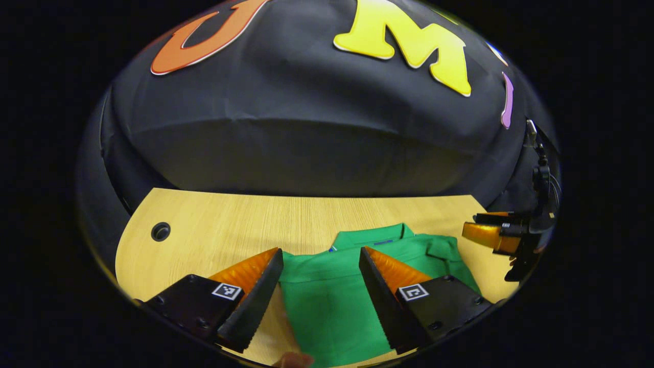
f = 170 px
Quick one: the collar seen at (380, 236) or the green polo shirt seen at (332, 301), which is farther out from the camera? the collar
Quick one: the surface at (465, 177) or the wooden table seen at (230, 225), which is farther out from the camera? the surface at (465, 177)
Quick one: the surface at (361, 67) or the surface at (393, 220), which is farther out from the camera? the surface at (393, 220)
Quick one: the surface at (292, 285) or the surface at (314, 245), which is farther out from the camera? the surface at (314, 245)
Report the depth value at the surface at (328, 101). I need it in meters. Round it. 0.23 m
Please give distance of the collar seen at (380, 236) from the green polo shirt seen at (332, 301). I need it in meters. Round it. 0.16 m
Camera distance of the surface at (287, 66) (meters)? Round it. 0.18 m
